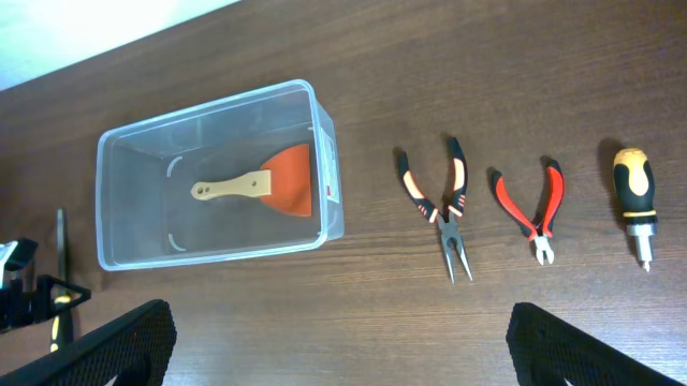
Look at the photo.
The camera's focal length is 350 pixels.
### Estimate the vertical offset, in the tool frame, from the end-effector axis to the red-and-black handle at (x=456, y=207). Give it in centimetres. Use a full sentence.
The gripper's vertical error to the red-and-black handle at (x=456, y=207), expressed in its own frame, is 10.8 cm down.

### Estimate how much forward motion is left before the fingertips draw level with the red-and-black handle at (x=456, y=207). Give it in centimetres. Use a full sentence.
The remaining forward travel before the fingers are even with the red-and-black handle at (x=456, y=207) is 28.0 cm.

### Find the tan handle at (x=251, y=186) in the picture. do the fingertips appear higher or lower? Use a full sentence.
In the picture, the fingertips appear lower than the tan handle at (x=251, y=186).

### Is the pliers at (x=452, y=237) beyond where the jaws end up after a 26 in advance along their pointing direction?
No

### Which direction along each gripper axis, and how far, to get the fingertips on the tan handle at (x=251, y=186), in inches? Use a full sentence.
Measured from the fingertips in the gripper's frame, the tan handle at (x=251, y=186) lies 4.9 in left, 4.7 in down and 14.3 in forward.

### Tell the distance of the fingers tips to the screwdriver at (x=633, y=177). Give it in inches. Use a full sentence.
From the fingertips, the distance to the screwdriver at (x=633, y=177) comes to 14.7 in.

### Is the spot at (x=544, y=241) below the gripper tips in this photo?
No.

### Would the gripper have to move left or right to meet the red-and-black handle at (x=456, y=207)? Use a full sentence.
Measured against the claw, the red-and-black handle at (x=456, y=207) lies right.

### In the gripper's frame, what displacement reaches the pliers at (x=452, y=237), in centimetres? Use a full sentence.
The TCP reaches the pliers at (x=452, y=237) after a tool-frame translation of 12.6 cm right, 14.1 cm down and 26.9 cm forward.

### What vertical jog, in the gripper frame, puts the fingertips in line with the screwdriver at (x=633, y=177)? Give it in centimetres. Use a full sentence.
The gripper's vertical error to the screwdriver at (x=633, y=177), expressed in its own frame, is 5.4 cm down.

